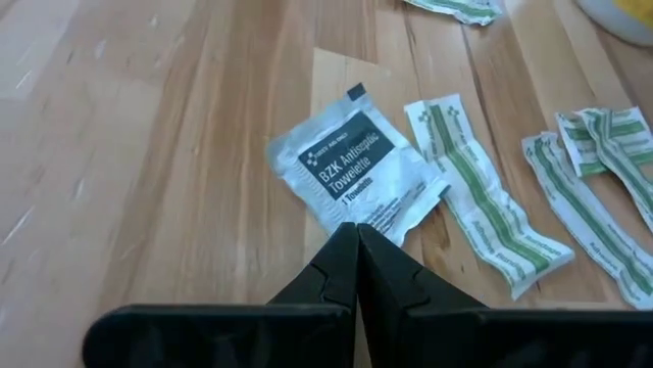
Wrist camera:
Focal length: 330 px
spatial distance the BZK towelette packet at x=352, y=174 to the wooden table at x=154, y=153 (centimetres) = 7
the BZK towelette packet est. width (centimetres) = 6
